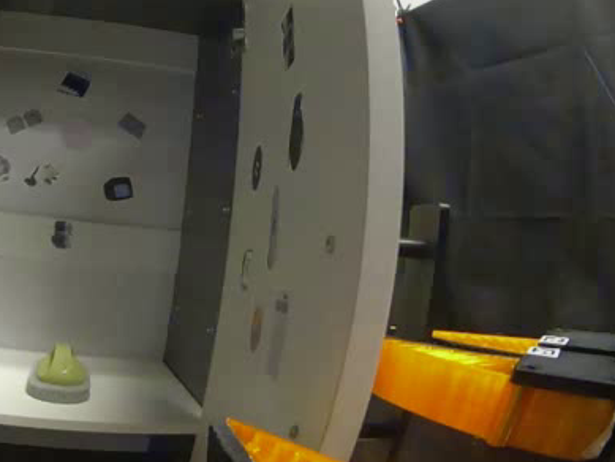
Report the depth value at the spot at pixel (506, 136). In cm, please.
approx. 114.2 cm
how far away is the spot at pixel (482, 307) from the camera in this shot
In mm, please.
approx. 1154 mm
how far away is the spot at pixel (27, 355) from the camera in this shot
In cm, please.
approx. 66.4 cm
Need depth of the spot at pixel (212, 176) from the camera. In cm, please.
approx. 67.1 cm
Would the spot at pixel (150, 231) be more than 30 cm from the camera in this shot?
yes
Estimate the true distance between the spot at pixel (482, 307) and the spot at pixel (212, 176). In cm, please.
approx. 79.5 cm
